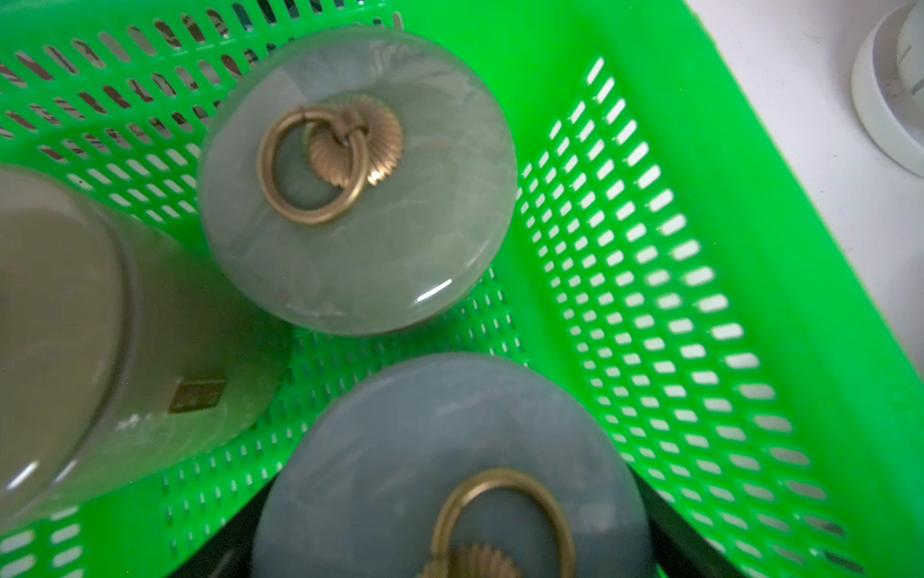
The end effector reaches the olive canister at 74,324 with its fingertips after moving 77 mm to the left, 52 mm up and 8 mm back.
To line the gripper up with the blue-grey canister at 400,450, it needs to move 11 mm to the left.
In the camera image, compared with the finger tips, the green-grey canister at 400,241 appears higher.
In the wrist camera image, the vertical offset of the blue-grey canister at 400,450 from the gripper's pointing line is 35 mm up.
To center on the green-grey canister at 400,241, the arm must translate left.
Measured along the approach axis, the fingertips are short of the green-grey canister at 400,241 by 6 mm.
